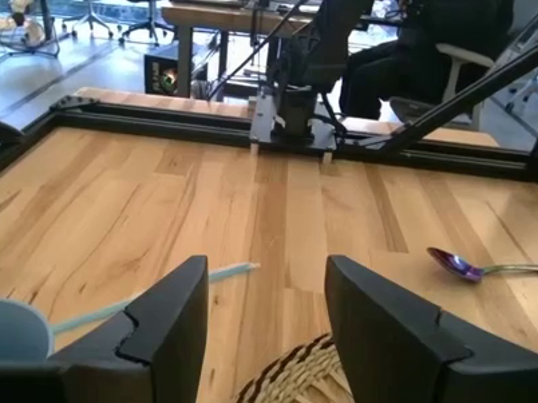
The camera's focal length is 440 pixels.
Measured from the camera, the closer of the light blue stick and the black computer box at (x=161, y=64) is the light blue stick.
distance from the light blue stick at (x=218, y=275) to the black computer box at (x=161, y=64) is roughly 235 cm
